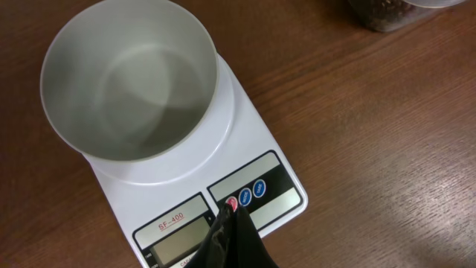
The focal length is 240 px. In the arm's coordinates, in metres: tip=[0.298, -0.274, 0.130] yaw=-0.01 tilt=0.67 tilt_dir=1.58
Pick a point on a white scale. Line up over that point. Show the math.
White scale: at (167, 190)
Where the gripper would land: (239, 202)
Error right in the image ≈ -0.062 m
Error up in the image ≈ 0.009 m
Image right, in the arm's axes = (cos(yaw), sin(yaw)) = (cos(-0.01), sin(-0.01)) = (1.000, -0.010)
Image up, in the arm's axes = (-sin(yaw), cos(yaw)) = (0.010, 1.000)
Move = error right · image right + error up · image up = -0.062 · (1.000, -0.010) + 0.009 · (0.010, 1.000) = (-0.062, 0.010) m
New position = tip + move = (0.298, -0.274) + (-0.062, 0.010) = (0.236, -0.264) m
Length of the move = √((-0.062)² + 0.010²) = 0.063 m
Lined up to begin with (within 0.02 m)? 0.063 ≥ 0.02, so no
